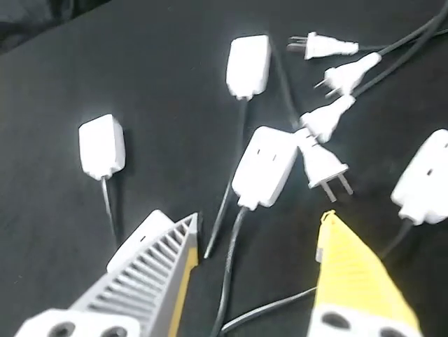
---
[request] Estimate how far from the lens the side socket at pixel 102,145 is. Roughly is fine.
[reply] 25 centimetres
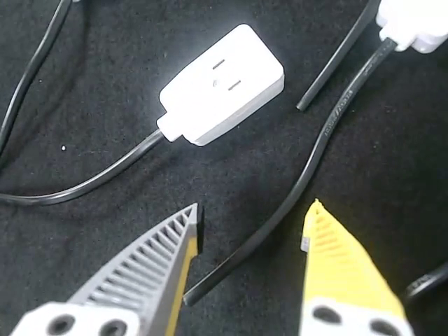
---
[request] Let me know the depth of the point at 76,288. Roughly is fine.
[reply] 16 centimetres
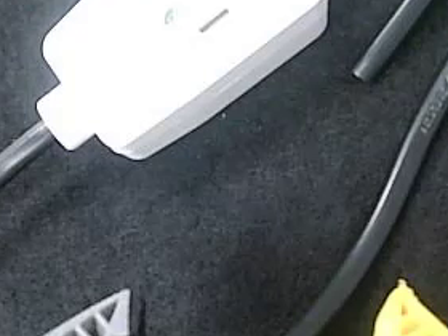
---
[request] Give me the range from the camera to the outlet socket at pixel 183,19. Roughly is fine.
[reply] 13 centimetres
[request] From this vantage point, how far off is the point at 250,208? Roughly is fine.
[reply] 14 centimetres
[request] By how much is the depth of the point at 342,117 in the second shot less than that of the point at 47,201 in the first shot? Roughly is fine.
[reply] 13 centimetres
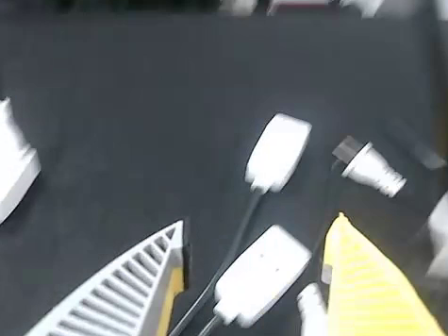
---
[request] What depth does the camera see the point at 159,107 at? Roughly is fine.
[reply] 35 centimetres
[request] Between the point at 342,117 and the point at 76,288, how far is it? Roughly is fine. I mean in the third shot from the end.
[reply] 15 centimetres
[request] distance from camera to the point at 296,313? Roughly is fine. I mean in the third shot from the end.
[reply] 13 centimetres
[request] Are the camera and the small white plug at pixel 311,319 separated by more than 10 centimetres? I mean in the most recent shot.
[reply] yes
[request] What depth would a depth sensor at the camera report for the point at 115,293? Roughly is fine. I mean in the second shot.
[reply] 8 centimetres
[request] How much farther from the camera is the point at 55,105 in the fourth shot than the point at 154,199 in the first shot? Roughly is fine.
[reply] 10 centimetres
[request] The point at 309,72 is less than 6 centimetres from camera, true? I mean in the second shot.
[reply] no
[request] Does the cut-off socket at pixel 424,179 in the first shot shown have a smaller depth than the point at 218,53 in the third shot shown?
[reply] no
